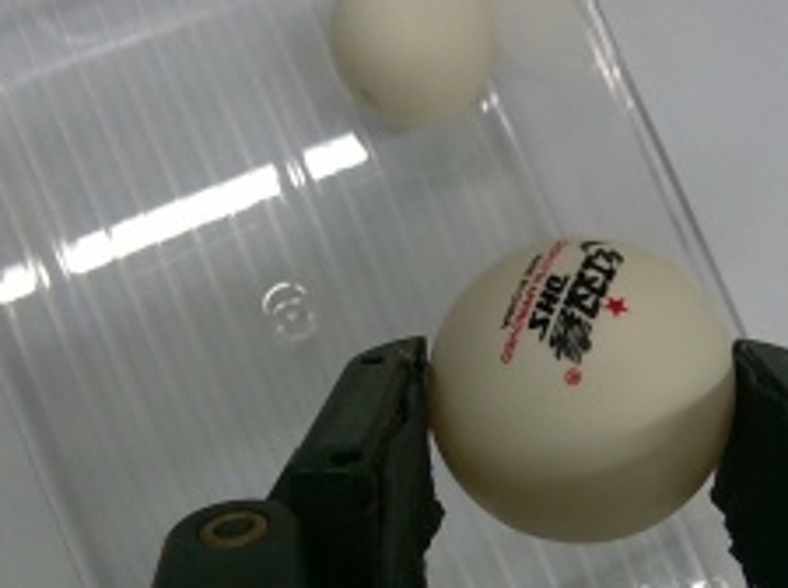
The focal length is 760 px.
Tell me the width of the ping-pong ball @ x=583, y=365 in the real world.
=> approx. 39 millimetres
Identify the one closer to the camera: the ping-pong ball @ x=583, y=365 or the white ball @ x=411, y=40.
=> the ping-pong ball
